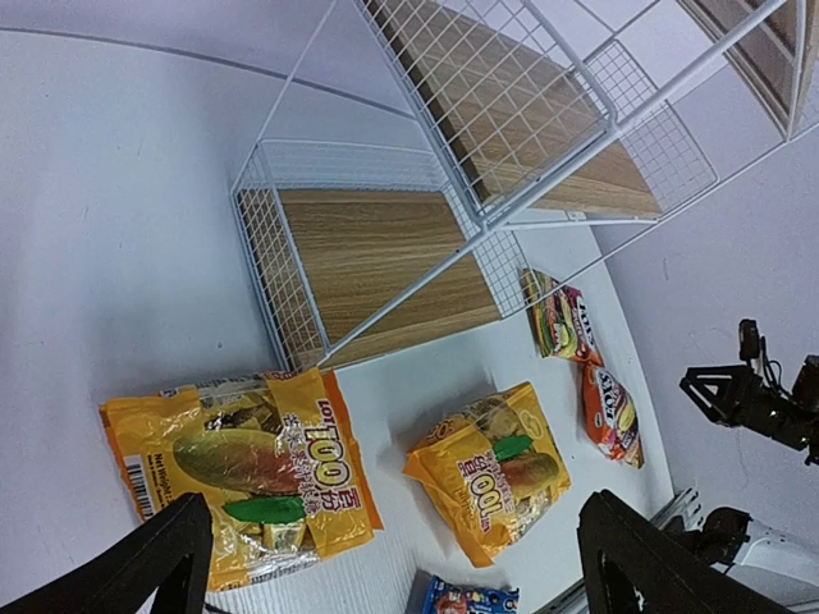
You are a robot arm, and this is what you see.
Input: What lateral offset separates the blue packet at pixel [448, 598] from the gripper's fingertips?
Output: For the blue packet at pixel [448, 598]: 4.6 centimeters right.
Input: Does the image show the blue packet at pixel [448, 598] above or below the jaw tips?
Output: In the image, the blue packet at pixel [448, 598] is below the jaw tips.
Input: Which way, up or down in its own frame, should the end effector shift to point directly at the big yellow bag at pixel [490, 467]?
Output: In the end effector's frame, the vertical direction toward the big yellow bag at pixel [490, 467] is down.
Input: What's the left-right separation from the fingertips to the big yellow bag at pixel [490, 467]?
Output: Something like 8.3 centimeters right.
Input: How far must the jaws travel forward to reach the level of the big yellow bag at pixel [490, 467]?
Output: About 20.3 centimeters.
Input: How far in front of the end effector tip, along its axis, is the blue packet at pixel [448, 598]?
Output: Looks like 12.1 centimeters.
